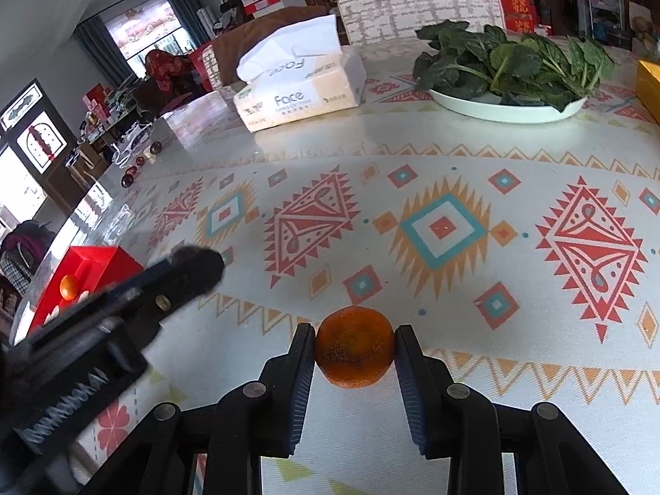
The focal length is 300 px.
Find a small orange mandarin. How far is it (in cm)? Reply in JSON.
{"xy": [354, 346], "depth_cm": 10.8}
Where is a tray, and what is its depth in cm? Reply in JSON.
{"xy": [99, 259], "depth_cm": 28.1}
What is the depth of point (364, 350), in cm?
10.7
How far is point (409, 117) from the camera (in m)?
0.254
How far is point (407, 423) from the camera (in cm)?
11.2
